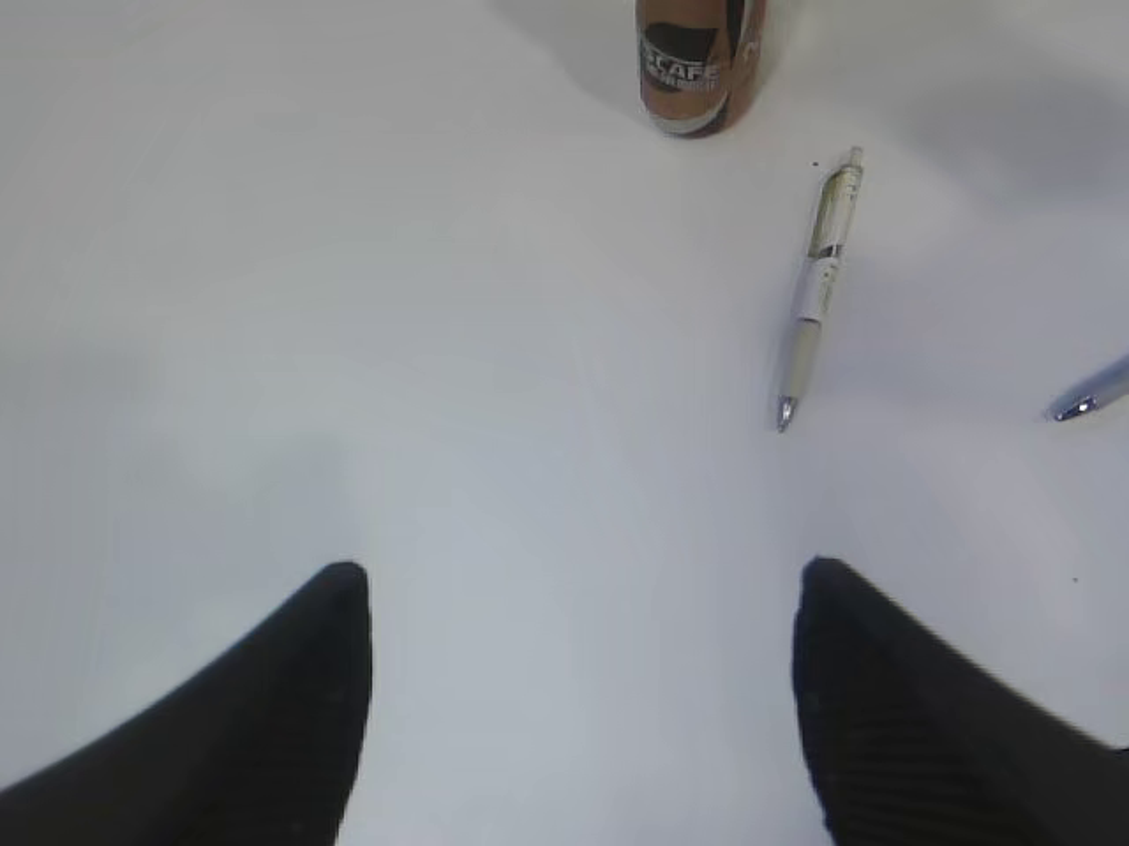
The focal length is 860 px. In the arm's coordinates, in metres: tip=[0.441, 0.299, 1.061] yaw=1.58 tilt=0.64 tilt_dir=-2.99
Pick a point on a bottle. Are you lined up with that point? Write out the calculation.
Bottle: at (699, 44)
Spot straight below the gripper: (636, 626)
Offset right in the picture ≈ 0.030 m
Offset up in the picture ≈ 0.242 m
Picture right, in the arm's axes = (cos(yaw), sin(yaw)) = (cos(1.58), sin(1.58)) = (-0.009, 1.000)
Picture up, in the arm's axes = (-sin(yaw), cos(yaw)) = (-1.000, -0.009)
Move = offset right × picture right + offset up × picture up = 0.030 × (-0.009, 1.000) + 0.242 × (-1.000, -0.009) = (-0.242, 0.028) m
Target = tip + move = (0.441, 0.299) + (-0.242, 0.028) = (0.199, 0.327) m
Distance to move = √((-0.242)² + 0.028²) = 0.244 m
Lined up (within 0.02 m)? 0.244 ≥ 0.02, so no
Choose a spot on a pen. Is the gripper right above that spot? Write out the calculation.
Pen: at (840, 189)
Spot straight below the gripper: (636, 626)
Offset right in the picture ≈ 0.100 m
Offset up in the picture ≈ 0.207 m
Picture right, in the arm's axes = (cos(yaw), sin(yaw)) = (cos(1.58), sin(1.58)) = (-0.009, 1.000)
Picture up, in the arm's axes = (-sin(yaw), cos(yaw)) = (-1.000, -0.009)
Move = offset right × picture right + offset up × picture up = 0.100 × (-0.009, 1.000) + 0.207 × (-1.000, -0.009) = (-0.208, 0.098) m
Target = tip + move = (0.441, 0.299) + (-0.208, 0.098) = (0.233, 0.397) m
Distance to move = √((-0.208)² + 0.098²) = 0.230 m
Lined up (within 0.02 m)? 0.230 ≥ 0.02, so no
